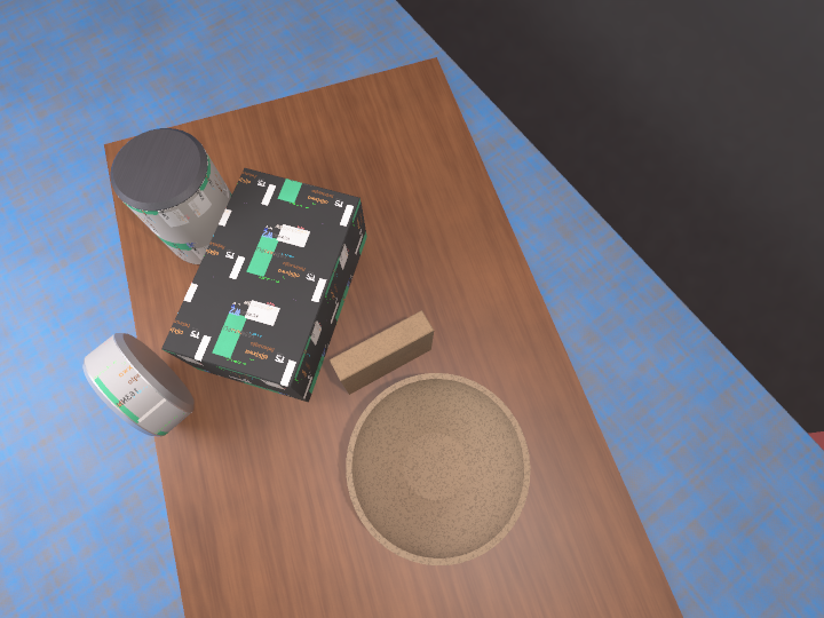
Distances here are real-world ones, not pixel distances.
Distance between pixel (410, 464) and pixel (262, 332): 16 cm
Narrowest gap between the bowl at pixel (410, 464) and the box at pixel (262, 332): 5 cm
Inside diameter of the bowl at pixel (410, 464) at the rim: 13 cm
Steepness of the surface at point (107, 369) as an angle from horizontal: 8°
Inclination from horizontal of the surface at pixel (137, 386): 25°
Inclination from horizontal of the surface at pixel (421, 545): 57°
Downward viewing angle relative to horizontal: 71°
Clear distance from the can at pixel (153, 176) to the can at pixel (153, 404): 8 cm
